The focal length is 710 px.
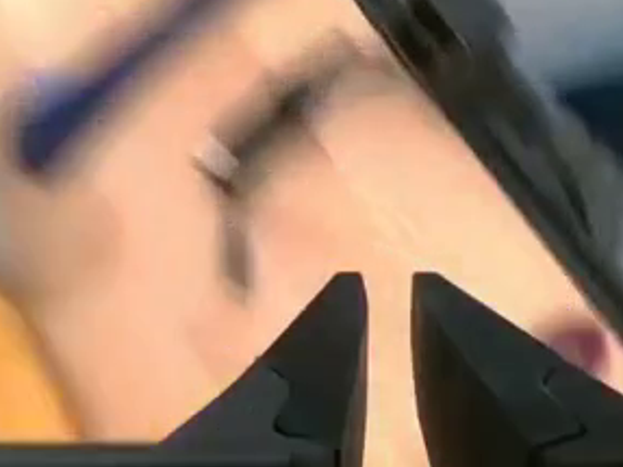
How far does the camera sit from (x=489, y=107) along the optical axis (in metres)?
0.30

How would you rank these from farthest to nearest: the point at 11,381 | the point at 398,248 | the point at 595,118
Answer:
the point at 595,118 > the point at 398,248 > the point at 11,381

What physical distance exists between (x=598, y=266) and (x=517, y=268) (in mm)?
36

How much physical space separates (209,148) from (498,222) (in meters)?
0.13

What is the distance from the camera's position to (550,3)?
0.66 metres

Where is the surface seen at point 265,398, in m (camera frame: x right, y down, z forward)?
(-0.004, 0.015, 0.067)

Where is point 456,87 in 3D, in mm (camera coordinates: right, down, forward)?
(64, -64, 302)

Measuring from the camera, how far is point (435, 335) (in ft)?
0.30

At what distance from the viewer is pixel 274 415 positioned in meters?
0.07

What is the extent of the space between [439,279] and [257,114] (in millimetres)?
229

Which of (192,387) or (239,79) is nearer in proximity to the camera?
(192,387)

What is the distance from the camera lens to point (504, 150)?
31.2cm

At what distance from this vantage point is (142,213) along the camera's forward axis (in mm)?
302

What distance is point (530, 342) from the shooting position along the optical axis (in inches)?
3.18

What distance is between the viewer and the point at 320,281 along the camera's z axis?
298 millimetres

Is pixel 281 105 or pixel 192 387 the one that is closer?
pixel 192 387

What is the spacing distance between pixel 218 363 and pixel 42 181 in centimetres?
11.0

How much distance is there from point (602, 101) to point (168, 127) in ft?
1.72

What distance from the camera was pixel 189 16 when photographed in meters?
0.34

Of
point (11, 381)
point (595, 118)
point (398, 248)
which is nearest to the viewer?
point (11, 381)

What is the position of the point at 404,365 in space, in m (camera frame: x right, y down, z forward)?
(0.038, 0.053, 0.288)

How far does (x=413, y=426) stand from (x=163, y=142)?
0.16m
